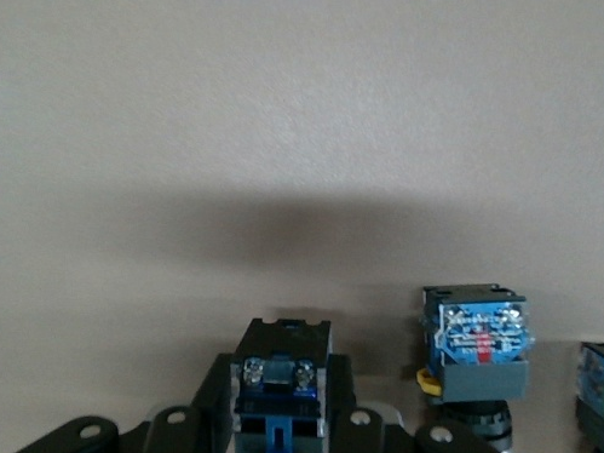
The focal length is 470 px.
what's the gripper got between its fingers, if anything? a black and blue block
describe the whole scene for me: most of the view is a plain greyish surface with a soft dark shadow across it. along the bottom are black gripper fingers around a black and blue block. to the right is a blue and grey block with a red mark and a yellow tab, and another blue-looking one is cut off at the right edge.
Determine whether the button at (279, 400) or the spot at (65, 57) is closer to the camera. button at (279, 400)
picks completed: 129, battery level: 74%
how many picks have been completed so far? 129 picks have been completed.
I'd like the distance from the camera to the spot at (471, 263). [centimeters] Digits only. 19.9
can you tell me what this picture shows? a black gripper at the bottom of the view with a black and blue electrical-looking block between its fingers, and a couple of similar blocks off to the right on a plain grey surface.
